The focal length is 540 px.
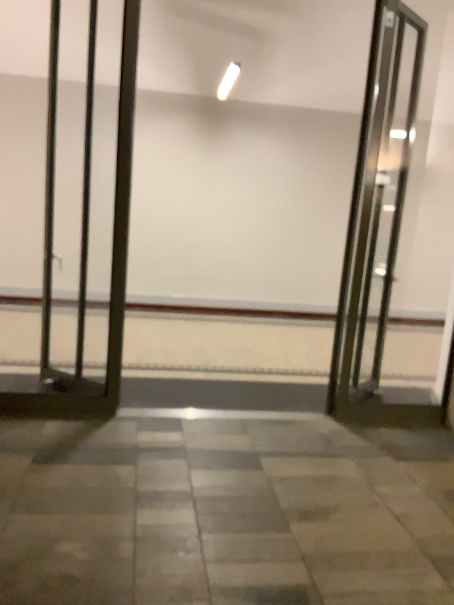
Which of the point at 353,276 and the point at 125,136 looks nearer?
the point at 125,136

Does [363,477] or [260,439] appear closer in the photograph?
[363,477]

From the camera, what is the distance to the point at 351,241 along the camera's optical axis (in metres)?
3.96

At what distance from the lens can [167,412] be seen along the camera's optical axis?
4029mm

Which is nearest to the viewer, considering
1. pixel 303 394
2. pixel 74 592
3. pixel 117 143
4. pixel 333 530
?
pixel 74 592

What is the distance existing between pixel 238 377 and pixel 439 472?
6.16 ft

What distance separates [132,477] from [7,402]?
126 cm

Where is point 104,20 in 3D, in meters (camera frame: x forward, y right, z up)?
(4.34, -0.98, 2.26)

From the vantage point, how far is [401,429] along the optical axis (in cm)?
407

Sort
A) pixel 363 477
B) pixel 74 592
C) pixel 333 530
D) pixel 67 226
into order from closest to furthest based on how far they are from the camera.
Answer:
pixel 74 592 < pixel 333 530 < pixel 363 477 < pixel 67 226

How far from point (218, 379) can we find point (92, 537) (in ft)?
7.68

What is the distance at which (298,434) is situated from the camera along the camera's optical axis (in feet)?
12.6

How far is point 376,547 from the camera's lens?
2.61m

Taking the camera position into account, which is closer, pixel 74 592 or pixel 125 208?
pixel 74 592

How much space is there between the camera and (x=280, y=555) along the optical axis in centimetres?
248

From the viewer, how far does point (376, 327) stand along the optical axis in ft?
15.4

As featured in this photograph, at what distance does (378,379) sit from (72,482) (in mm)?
2916

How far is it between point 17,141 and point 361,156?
7.70 feet

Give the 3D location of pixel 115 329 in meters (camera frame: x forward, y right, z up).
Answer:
(3.79, -0.78, -0.19)

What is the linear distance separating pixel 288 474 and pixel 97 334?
186cm

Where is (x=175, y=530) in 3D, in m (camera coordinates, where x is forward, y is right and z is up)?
(2.58, -0.25, -1.08)

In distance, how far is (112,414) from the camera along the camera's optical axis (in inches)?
151

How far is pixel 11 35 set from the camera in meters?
3.52
